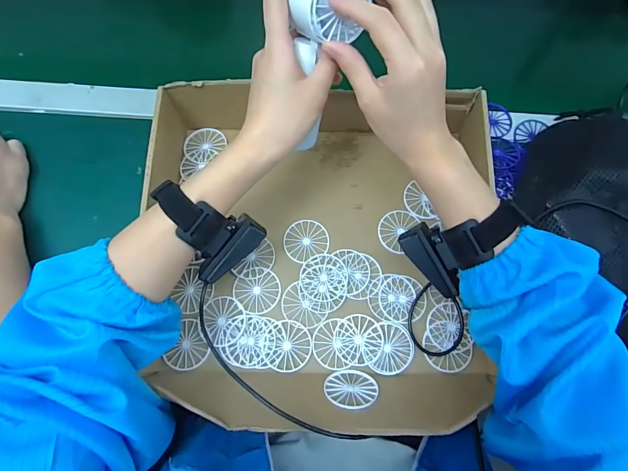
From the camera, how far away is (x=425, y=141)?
286 millimetres

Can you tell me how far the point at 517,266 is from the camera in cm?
27.0

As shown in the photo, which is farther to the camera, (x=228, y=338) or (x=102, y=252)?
(x=228, y=338)

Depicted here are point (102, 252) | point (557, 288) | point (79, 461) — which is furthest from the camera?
point (102, 252)

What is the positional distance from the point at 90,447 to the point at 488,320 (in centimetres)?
29.3

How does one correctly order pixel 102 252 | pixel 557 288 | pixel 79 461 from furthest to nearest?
1. pixel 102 252
2. pixel 557 288
3. pixel 79 461

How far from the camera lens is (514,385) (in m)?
0.26

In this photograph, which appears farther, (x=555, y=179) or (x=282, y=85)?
(x=555, y=179)

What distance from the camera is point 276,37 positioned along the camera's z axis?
280mm

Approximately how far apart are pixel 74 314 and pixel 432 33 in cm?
31.9

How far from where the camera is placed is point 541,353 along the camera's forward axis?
0.851ft

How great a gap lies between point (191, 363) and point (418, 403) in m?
0.24

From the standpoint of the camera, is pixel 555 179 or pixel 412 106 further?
pixel 555 179

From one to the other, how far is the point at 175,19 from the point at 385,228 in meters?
1.03

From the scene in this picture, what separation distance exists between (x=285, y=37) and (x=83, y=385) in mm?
282

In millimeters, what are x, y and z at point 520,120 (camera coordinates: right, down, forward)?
(264, -146, 469)

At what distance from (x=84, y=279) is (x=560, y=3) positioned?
3.358 ft

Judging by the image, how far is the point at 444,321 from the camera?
1.270 feet

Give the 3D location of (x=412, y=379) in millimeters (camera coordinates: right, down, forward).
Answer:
(105, 153, 393)

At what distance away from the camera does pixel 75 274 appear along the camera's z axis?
0.896 feet

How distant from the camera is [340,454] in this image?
43.3cm

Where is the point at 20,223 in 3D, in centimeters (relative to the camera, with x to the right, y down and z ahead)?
(-31.9, -1.3, 40.8)

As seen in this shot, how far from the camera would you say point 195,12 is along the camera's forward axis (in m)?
1.07
